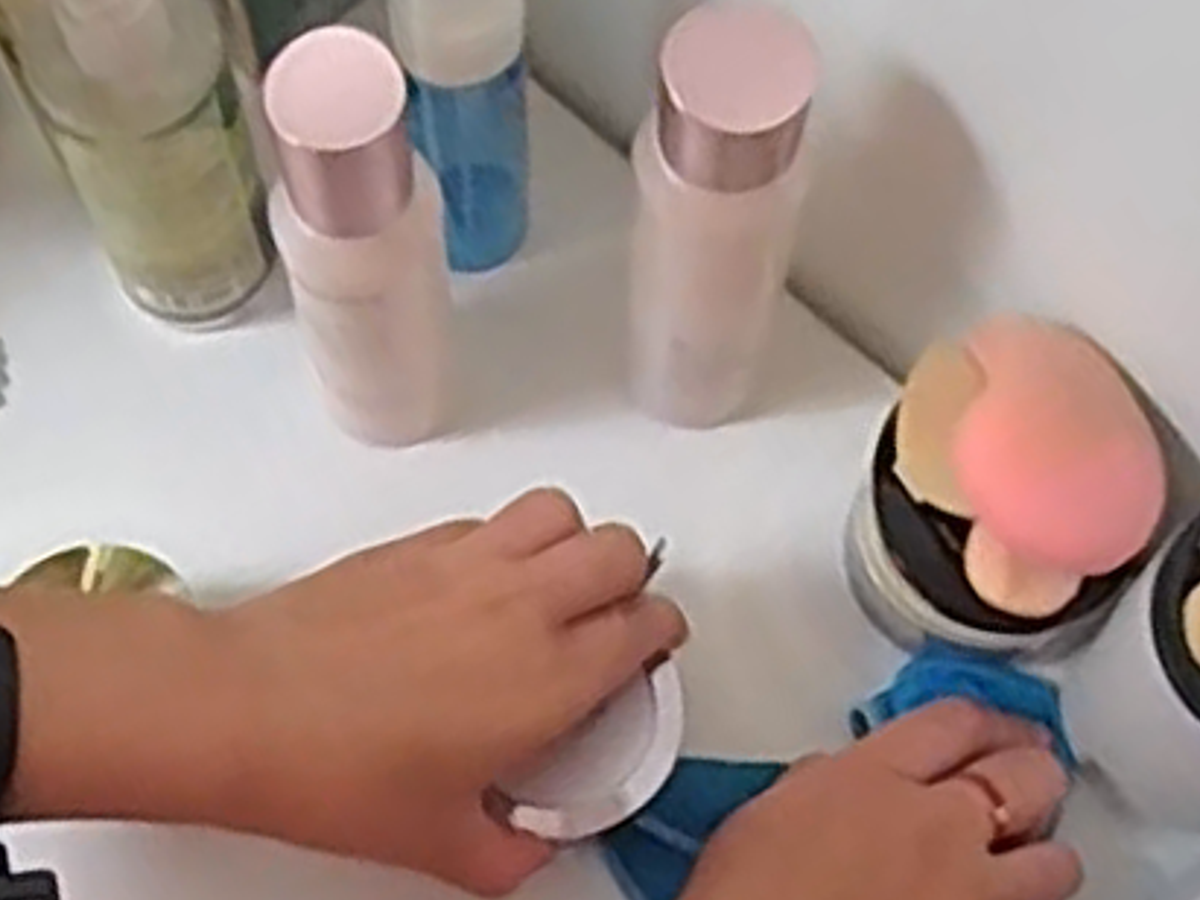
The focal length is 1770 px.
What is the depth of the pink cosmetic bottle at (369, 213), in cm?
48.8
